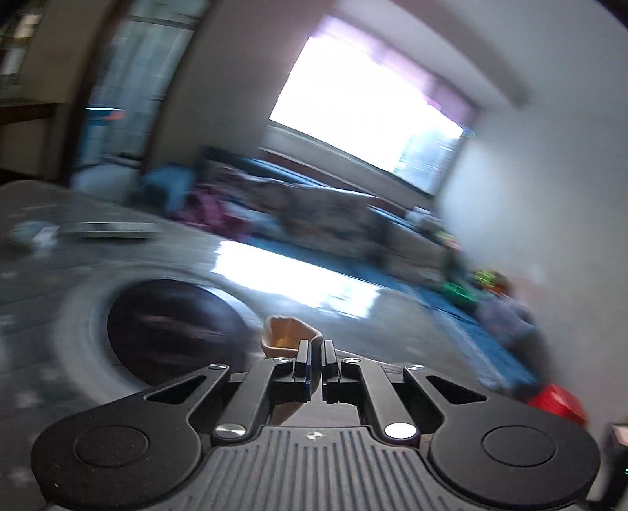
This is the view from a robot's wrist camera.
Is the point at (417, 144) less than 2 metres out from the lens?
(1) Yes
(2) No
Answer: 2
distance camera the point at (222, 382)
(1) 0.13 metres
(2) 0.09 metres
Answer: 2
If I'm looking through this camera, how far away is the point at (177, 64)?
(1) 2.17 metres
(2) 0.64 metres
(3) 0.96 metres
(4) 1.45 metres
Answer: 4
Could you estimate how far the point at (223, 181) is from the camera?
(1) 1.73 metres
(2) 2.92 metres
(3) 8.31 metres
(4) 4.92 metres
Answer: 1
